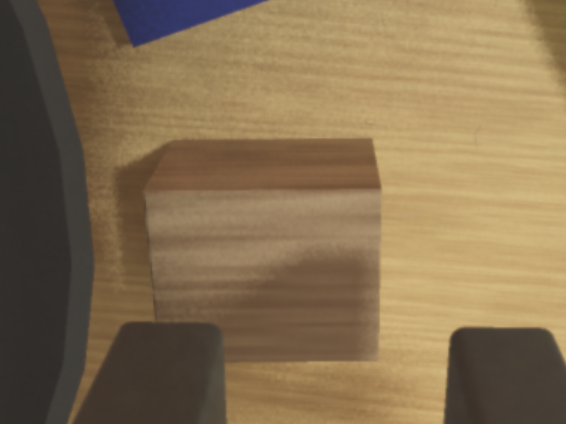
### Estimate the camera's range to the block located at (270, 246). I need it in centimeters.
roughly 12.6 centimeters

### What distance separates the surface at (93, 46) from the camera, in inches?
roughly 5.7 inches

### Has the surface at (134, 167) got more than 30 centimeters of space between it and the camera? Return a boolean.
false

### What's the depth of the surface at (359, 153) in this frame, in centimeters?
roughly 13.9 centimeters

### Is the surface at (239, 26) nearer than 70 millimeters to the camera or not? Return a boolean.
false

